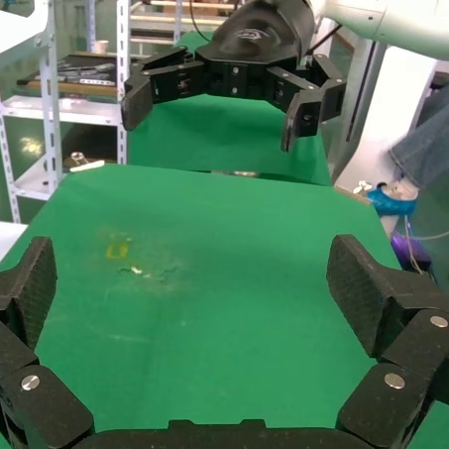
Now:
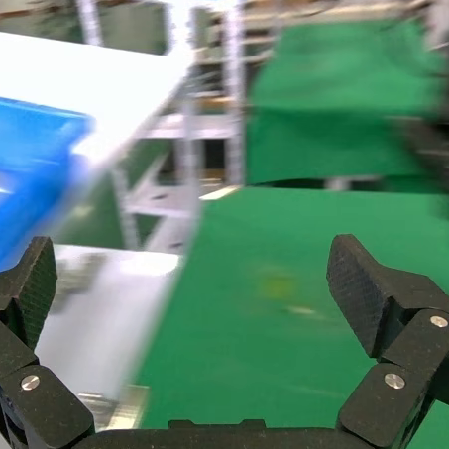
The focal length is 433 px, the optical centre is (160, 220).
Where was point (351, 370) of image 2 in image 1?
[167, 321]
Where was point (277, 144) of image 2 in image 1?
[160, 134]
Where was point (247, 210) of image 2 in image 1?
[107, 182]
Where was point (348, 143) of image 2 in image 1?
[224, 139]
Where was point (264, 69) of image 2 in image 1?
hidden
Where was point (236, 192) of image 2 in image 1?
[101, 167]
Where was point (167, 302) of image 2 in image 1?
[3, 260]
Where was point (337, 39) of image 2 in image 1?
hidden
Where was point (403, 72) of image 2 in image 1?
hidden
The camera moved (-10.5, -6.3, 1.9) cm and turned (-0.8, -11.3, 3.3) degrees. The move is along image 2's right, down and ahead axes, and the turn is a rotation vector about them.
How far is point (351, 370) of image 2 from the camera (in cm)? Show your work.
In image 1: (167, 321)
Lens distortion: small
With the camera's turn undone = (167, 321) rotated by (0.8, 11.3, -3.3) degrees = (259, 314)
Disparity in x = 259 - 351 = -92 px
Pixels from centre = 259 - 160 = 99 px
Depth = (focal length · move right - pixels from centre · move ahead) / disparity = (433 · (-10.5) - 99 · 1.9) / (-92) = (-4546.5 - 188.1) / (-92) = -4734.6 / (-92) = 51.5 cm
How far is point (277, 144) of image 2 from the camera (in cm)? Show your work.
In image 1: (160, 134)
Lens distortion: small
With the camera's turn undone = (160, 134) rotated by (0.8, 11.3, -3.3) degrees = (241, 124)
Disparity in x = 241 - 277 = -36 px
Pixels from centre = 241 - 160 = 81 px
Depth = (focal length · move right - pixels from centre · move ahead) / disparity = (433 · (-10.5) - 81 · 1.9) / (-36) = (-4546.5 - 153.9) / (-36) = -4700.4 / (-36) = 130.6 cm
